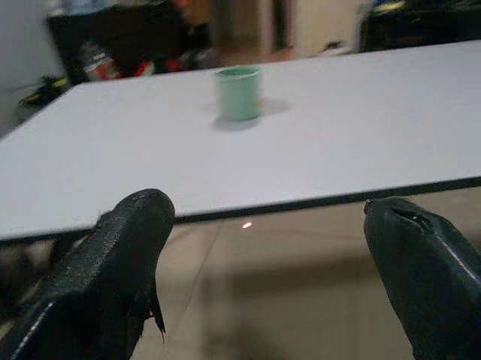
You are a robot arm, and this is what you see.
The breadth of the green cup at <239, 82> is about 67 mm.
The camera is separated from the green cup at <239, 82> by 460 mm.
